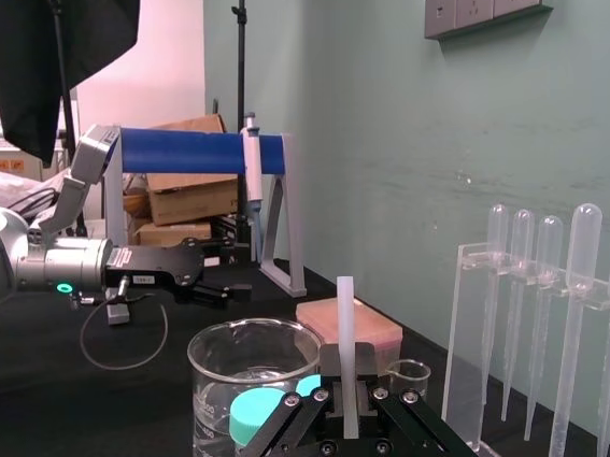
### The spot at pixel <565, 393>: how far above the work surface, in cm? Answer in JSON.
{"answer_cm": 11.3}

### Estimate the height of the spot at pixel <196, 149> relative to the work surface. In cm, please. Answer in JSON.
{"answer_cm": 24.0}

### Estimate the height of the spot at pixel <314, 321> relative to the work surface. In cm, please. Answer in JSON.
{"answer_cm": 4.9}

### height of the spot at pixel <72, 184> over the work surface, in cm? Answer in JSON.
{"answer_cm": 21.6}

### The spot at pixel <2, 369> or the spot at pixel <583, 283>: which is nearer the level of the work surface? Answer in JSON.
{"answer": "spot at pixel <2, 369>"}

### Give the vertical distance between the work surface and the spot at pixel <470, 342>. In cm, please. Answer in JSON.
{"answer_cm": 11.0}

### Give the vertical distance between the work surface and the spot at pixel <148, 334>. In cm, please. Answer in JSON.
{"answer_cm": 0.0}

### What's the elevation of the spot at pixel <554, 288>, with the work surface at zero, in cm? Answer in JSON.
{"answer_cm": 17.8}

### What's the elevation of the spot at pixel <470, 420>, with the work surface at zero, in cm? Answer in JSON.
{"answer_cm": 3.6}

